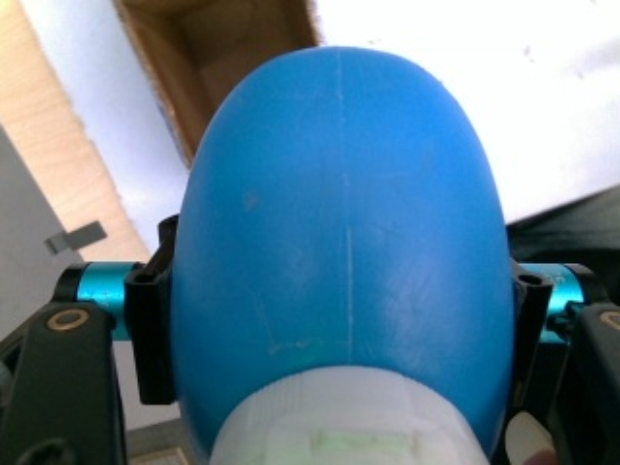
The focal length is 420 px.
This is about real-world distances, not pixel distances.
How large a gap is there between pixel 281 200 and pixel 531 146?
1.429ft

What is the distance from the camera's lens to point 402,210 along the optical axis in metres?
0.069

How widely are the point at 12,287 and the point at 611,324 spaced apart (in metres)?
1.402

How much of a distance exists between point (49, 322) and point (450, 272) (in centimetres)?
6.8

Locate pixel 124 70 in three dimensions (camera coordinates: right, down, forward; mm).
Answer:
(-173, -151, 380)

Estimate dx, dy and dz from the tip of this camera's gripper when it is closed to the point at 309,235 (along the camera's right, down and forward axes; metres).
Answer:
(-0.002, -0.007, -0.046)

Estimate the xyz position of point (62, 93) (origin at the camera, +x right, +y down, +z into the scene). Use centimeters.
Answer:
(-23.6, -13.3, 38.5)

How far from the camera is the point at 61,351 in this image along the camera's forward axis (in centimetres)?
6.2

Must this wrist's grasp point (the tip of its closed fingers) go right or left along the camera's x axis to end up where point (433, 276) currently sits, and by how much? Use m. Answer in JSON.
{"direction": "right", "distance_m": 0.018}

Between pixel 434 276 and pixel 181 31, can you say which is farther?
pixel 181 31

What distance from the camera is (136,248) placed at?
17.55 inches

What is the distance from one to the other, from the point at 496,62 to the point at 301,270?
1.349 feet

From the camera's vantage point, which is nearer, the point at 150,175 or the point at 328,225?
the point at 328,225

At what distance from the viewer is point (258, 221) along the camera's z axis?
0.226 feet

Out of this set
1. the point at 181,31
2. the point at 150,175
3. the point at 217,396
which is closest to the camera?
the point at 217,396

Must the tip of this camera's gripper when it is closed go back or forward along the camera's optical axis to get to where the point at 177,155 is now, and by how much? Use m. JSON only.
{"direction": "forward", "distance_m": 0.297}

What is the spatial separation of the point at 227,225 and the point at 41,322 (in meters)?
0.036

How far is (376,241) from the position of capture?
0.067 m

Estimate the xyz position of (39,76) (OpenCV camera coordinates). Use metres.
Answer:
(-0.256, -0.148, 0.379)

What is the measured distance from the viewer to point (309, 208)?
69 mm

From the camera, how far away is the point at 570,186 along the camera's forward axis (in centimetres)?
45.3

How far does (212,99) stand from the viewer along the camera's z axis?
1.280ft

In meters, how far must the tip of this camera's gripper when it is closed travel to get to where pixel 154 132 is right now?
0.344

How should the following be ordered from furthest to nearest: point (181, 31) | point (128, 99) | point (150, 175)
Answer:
point (150, 175) > point (128, 99) > point (181, 31)

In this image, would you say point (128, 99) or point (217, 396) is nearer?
point (217, 396)

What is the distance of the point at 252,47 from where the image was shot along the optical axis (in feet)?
1.239

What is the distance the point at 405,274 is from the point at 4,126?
47.1cm
